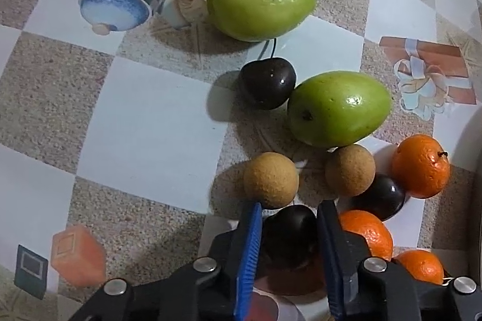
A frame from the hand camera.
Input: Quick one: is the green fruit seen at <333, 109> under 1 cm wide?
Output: Nope.
